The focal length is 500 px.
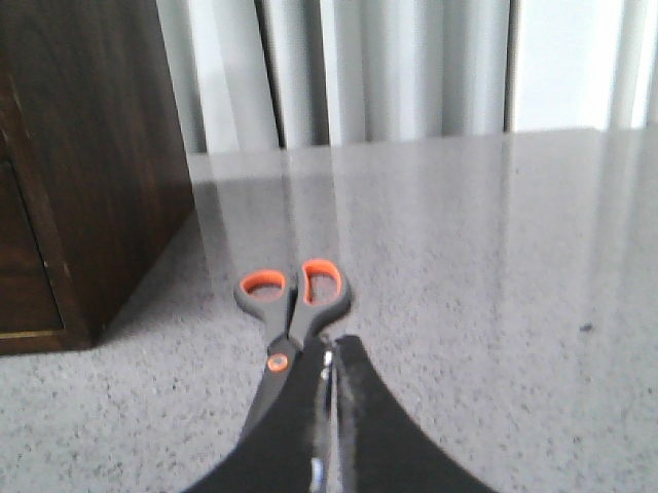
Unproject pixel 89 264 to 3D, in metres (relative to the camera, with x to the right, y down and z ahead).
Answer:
(-0.146, 0.017, 0.306)

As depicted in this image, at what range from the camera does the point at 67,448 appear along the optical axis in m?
0.232

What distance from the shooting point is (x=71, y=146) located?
0.291 meters

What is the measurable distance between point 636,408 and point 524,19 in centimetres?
58.6

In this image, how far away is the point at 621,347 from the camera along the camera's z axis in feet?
0.892

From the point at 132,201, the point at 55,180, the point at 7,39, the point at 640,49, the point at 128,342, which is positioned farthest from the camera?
the point at 640,49

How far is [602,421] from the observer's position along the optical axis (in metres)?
0.225

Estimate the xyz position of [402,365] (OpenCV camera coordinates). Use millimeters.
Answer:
(37, 70, 271)

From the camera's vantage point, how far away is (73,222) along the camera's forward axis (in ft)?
0.948

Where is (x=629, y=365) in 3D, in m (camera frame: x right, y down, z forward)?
(0.151, 0.066, 0.259)

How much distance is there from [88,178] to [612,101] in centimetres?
67.5

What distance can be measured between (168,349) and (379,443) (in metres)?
0.253

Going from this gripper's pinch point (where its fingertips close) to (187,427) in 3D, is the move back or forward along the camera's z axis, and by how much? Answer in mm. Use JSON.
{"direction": "forward", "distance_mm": 122}

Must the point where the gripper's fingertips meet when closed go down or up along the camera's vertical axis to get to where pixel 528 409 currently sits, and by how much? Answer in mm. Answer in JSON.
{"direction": "down", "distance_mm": 49}

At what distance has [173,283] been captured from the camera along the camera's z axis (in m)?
0.378

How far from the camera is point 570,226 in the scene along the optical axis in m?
0.426

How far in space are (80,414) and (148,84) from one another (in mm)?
273

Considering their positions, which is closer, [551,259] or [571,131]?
[551,259]

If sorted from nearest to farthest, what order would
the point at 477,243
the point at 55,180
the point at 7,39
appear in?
1. the point at 7,39
2. the point at 55,180
3. the point at 477,243

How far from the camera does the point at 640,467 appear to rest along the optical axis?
20.1 cm

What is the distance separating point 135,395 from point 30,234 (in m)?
0.103

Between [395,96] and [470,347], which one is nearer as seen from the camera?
[470,347]

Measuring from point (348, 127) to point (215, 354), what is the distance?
0.513m

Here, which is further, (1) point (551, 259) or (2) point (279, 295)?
(1) point (551, 259)

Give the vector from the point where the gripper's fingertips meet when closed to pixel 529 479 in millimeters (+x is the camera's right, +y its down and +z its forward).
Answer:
(77, 65, 84)

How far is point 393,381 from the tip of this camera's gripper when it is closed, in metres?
0.152

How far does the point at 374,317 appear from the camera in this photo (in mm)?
317
